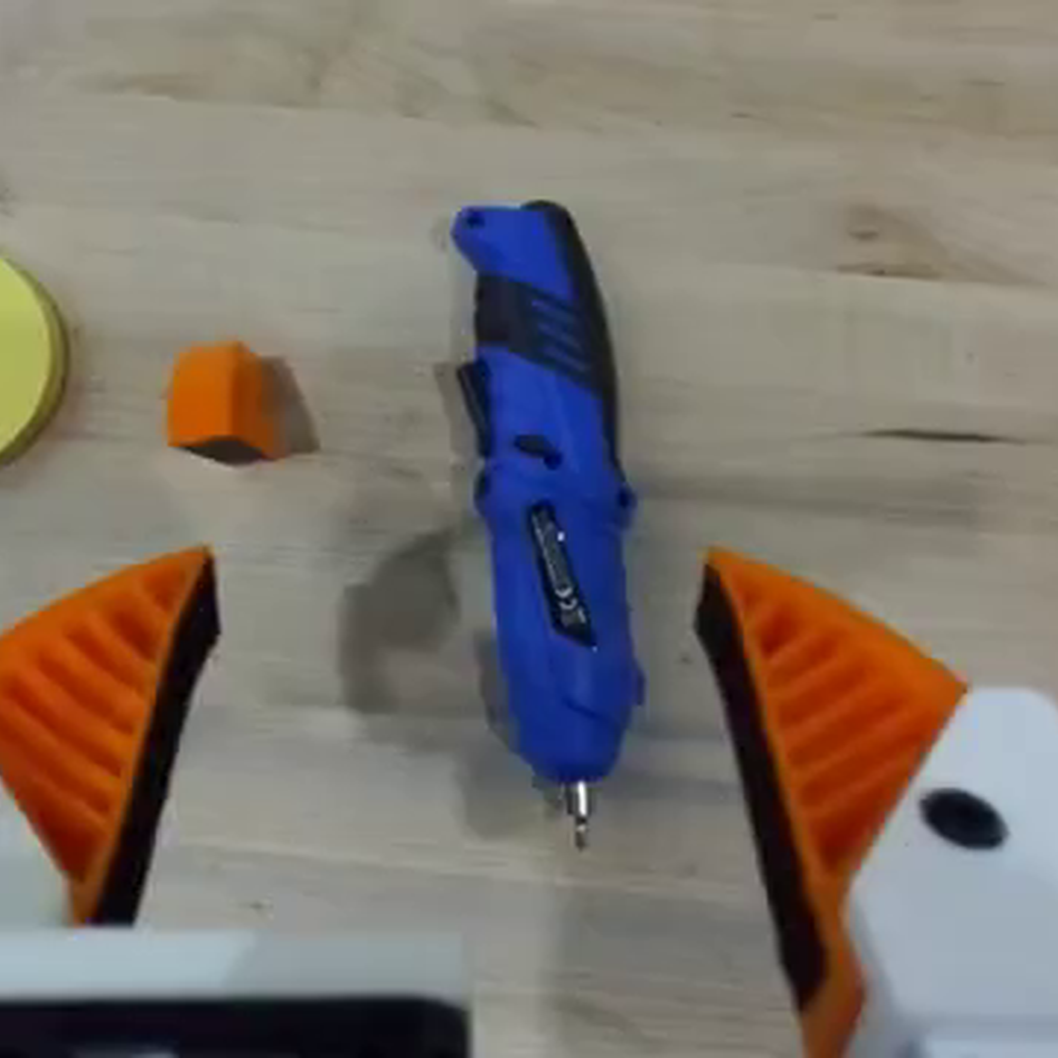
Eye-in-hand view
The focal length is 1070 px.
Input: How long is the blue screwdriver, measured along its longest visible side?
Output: 20.5cm.
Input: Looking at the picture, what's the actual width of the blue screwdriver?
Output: 5.1cm.
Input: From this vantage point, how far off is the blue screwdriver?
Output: 37.2cm.
